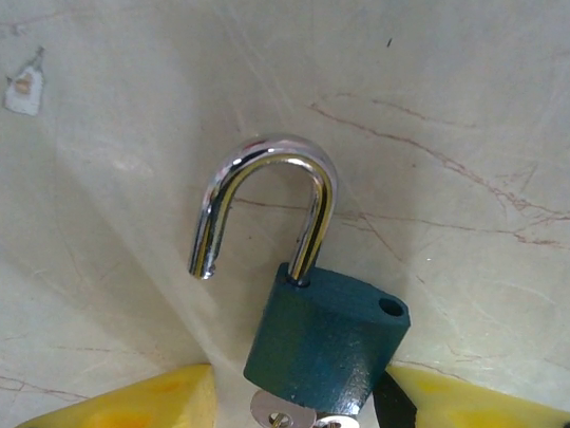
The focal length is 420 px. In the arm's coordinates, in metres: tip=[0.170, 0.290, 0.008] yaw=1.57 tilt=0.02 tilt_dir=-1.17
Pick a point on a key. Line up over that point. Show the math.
Key: pixel (283, 411)
Where the gripper would land: (300, 384)
Error right in the image ~ -0.004 m
Error up in the image ~ -0.004 m
Image right, in the arm's axes = (cos(yaw), sin(yaw)) = (cos(1.57), sin(1.57)) = (0.001, 1.000)
Image up, in the arm's axes = (-sin(yaw), cos(yaw)) = (-1.000, 0.001)
Move = error right * image right + error up * image up = -0.004 * (0.001, 1.000) + (-0.004) * (-1.000, 0.001) = (0.004, -0.004) m
Target = tip + move = (0.170, 0.290) + (0.004, -0.004) = (0.174, 0.286) m
Distance to move = sqrt(0.004**2 + (-0.004)**2) = 0.006 m
Lined up already (within 0.02 m)? 0.006 < 0.02, so yes
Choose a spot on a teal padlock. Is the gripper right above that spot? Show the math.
Teal padlock: pixel (325, 342)
Where the gripper would land: (300, 384)
Error right in the image ~ 0.005 m
Error up in the image ~ 0.023 m
Image right, in the arm's axes = (cos(yaw), sin(yaw)) = (cos(1.57), sin(1.57)) = (0.001, 1.000)
Image up, in the arm's axes = (-sin(yaw), cos(yaw)) = (-1.000, 0.001)
Move = error right * image right + error up * image up = 0.005 * (0.001, 1.000) + 0.023 * (-1.000, 0.001) = (-0.023, 0.005) m
Target = tip + move = (0.170, 0.290) + (-0.023, 0.005) = (0.147, 0.295) m
Distance to move = sqrt((-0.023)**2 + 0.005**2) = 0.024 m
Lined up (within 0.02 m)? 0.024 >= 0.02, so no
